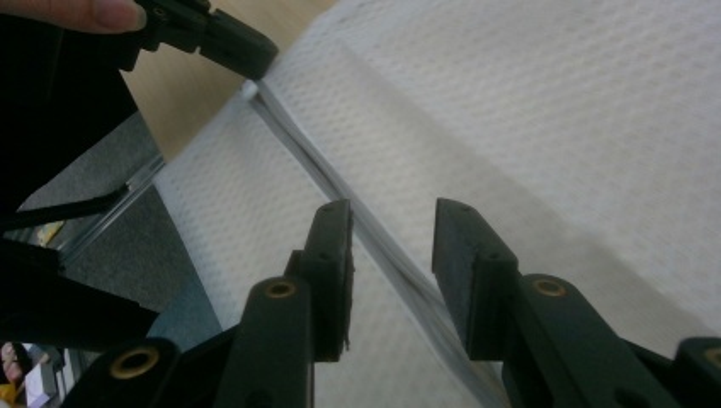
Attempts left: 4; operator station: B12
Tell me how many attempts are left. There are 4 attempts left.
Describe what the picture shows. Black gripper jaws reach over a white, dimpled sheet or bag with a pale zipper-like strip running across it, while another dark gripper tip touches the strip's far end near someone's finger.
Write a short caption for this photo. Robot grippers over a white textured bag
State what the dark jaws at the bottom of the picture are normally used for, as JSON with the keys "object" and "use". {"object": "gripper jaws", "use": "grasping and holding objects"}
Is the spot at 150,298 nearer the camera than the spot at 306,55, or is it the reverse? The spot at 306,55
